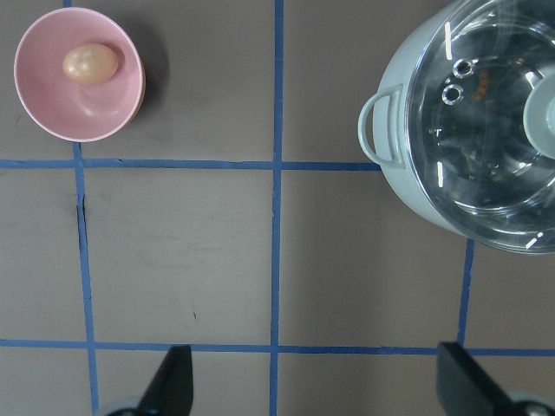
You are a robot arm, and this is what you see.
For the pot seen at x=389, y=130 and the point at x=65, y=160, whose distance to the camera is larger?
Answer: point at x=65, y=160
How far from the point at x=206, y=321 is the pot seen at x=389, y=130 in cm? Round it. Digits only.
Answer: 33
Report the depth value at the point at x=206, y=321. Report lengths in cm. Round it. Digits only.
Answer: 52
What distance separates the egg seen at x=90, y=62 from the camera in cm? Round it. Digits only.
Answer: 44
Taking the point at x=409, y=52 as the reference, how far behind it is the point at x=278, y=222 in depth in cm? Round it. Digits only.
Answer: 13
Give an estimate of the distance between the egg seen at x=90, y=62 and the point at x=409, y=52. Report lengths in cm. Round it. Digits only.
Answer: 33
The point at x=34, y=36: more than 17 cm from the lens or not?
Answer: yes
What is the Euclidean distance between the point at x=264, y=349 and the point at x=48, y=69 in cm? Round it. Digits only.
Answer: 42
